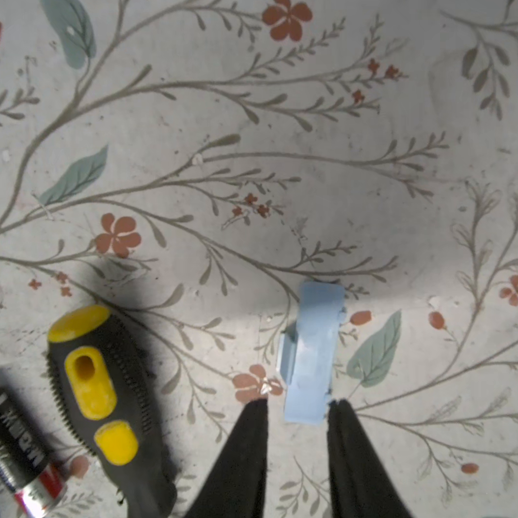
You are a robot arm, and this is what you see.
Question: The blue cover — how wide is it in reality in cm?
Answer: 2.3 centimeters

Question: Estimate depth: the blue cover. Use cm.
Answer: 13.1 centimeters

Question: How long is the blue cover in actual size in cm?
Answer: 5.9 centimeters

